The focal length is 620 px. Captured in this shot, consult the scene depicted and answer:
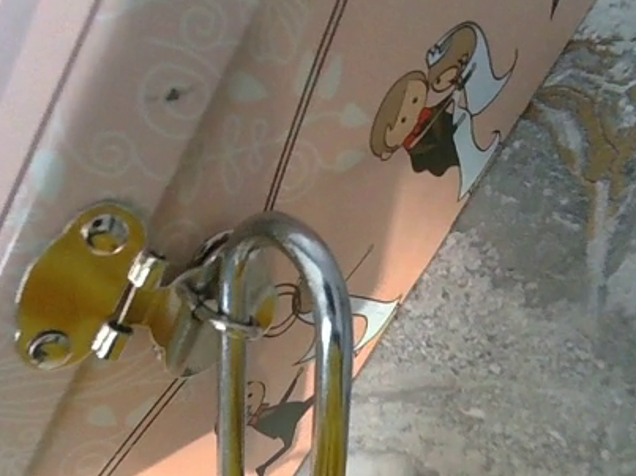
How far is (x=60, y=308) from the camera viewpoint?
0.222 ft

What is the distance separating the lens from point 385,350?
0.430 feet

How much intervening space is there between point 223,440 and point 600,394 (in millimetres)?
65

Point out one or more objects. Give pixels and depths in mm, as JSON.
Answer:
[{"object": "gold hasp", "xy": [98, 290], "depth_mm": 70}, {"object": "pink tin", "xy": [115, 84], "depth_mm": 61}]

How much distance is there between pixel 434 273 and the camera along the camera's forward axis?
0.13 m

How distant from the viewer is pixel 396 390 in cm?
12.8

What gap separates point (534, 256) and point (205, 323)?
0.07 metres

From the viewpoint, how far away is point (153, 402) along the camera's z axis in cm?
9.1

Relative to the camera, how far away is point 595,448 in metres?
0.10

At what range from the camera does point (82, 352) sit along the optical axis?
72mm

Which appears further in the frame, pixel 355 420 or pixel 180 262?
pixel 355 420

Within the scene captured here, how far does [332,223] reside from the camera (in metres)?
0.10

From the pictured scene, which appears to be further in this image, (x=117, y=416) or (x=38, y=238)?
(x=117, y=416)

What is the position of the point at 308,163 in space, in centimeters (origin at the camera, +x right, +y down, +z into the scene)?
(-0.1, -1.0, 8.6)

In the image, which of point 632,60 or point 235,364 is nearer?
point 235,364

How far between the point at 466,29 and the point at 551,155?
0.118 ft

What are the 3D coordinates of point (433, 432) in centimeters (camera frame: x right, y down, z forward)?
(2.3, 3.9, 12.1)
